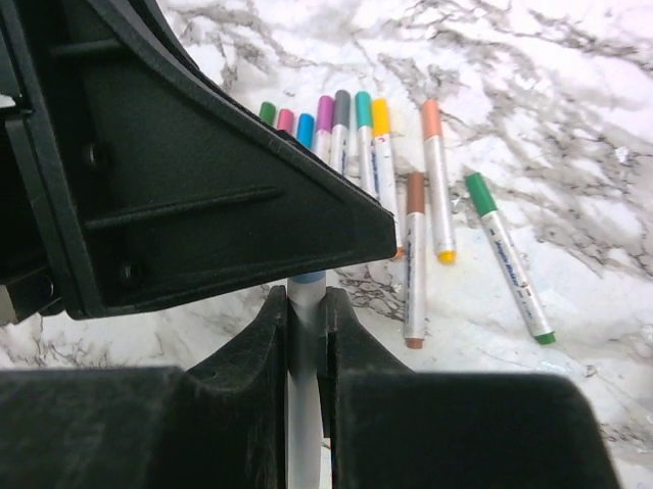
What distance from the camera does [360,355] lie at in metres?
0.08

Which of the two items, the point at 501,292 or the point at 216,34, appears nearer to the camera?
the point at 501,292

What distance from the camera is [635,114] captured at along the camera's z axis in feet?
0.93

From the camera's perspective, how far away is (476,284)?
274 mm

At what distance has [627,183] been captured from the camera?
27.3 centimetres

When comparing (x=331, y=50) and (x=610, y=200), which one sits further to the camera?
(x=331, y=50)

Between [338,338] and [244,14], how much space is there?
35.0cm

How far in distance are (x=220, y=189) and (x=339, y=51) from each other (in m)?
0.27

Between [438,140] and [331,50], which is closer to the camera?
[438,140]

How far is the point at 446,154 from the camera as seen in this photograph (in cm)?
29.7

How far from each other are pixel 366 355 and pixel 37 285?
0.07m

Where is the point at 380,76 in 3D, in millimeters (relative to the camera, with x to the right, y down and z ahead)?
(43, -134, 319)

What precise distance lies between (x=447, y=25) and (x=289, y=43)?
12.9 cm

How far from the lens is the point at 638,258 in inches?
10.31

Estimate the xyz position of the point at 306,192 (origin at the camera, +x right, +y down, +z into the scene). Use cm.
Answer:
(-0.6, -1.4, 10.9)

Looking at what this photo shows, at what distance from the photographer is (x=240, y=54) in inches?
13.55

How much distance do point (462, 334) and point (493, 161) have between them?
0.13m

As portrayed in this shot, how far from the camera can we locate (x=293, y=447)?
4.92 inches

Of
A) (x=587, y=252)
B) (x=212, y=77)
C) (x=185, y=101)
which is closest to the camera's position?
(x=185, y=101)

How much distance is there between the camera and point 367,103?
1.003 feet

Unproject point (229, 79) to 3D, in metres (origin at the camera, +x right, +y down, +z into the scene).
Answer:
(-0.082, -0.140, 0.341)

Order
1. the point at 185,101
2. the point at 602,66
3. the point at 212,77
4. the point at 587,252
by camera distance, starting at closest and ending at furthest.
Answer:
the point at 185,101, the point at 587,252, the point at 602,66, the point at 212,77
